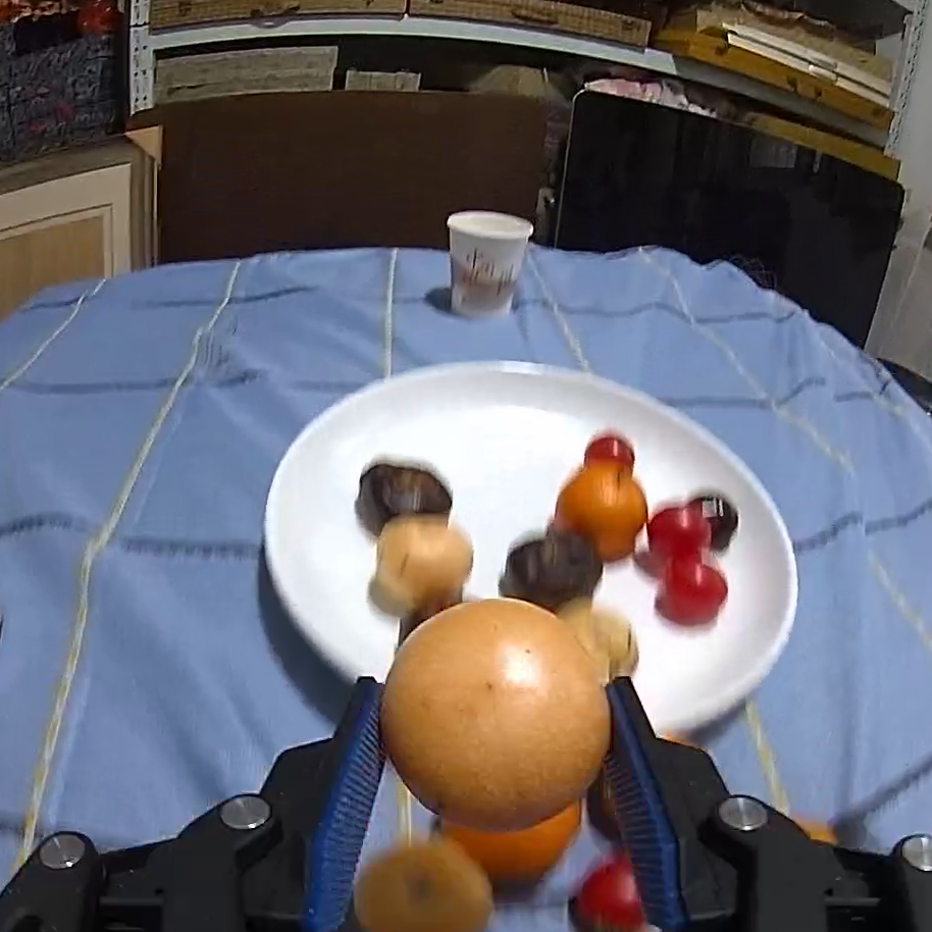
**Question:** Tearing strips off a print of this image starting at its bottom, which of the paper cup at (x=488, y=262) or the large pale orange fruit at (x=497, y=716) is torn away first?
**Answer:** the large pale orange fruit

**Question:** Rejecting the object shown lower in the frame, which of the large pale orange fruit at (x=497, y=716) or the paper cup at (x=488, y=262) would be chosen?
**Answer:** the paper cup

